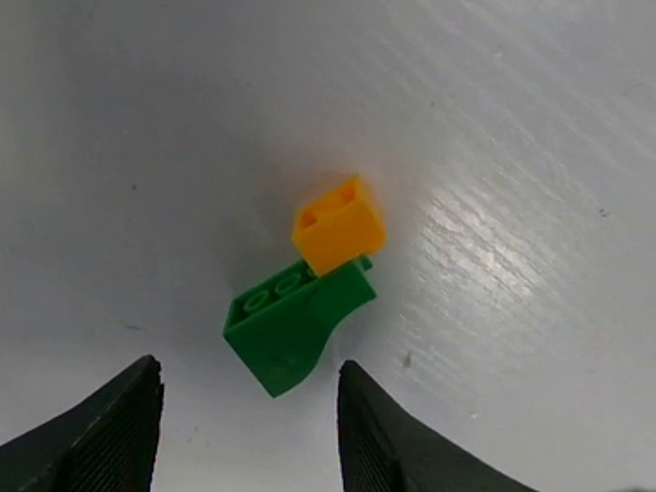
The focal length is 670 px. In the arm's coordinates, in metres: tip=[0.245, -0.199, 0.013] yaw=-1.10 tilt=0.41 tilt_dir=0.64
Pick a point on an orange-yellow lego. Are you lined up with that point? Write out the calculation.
Orange-yellow lego: at (339, 224)
Where the gripper would land: (247, 370)
Offset right in the picture ≈ 0.019 m
Offset up in the picture ≈ 0.037 m
Picture right, in the arm's axes = (cos(yaw), sin(yaw)) = (cos(-1.10), sin(-1.10)) = (0.454, -0.891)
Picture up, in the arm's axes = (-sin(yaw), cos(yaw)) = (0.891, 0.454)
Move = offset right × picture right + offset up × picture up = 0.019 × (0.454, -0.891) + 0.037 × (0.891, 0.454) = (0.042, 0.000) m
Goal = tip + move = (0.245, -0.199) + (0.042, 0.000) = (0.287, -0.199) m
Distance to move = √(0.042² + 0.000²) = 0.042 m
Lined up (within 0.02 m)? 0.042 ≥ 0.02, so no
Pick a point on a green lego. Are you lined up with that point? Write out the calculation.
Green lego: at (289, 327)
Where the gripper would land: (247, 370)
Offset right in the picture ≈ 0.009 m
Offset up in the picture ≈ 0.014 m
Picture right, in the arm's axes = (cos(yaw), sin(yaw)) = (cos(-1.10), sin(-1.10)) = (0.454, -0.891)
Picture up, in the arm's axes = (-sin(yaw), cos(yaw)) = (0.891, 0.454)
Move = offset right × picture right + offset up × picture up = 0.009 × (0.454, -0.891) + 0.014 × (0.891, 0.454) = (0.017, -0.002) m
Goal = tip + move = (0.245, -0.199) + (0.017, -0.002) = (0.262, -0.201) m
Distance to move = √(0.017² + (-0.002)²) = 0.017 m
Lined up (within 0.02 m)? 0.017 < 0.02, so yes
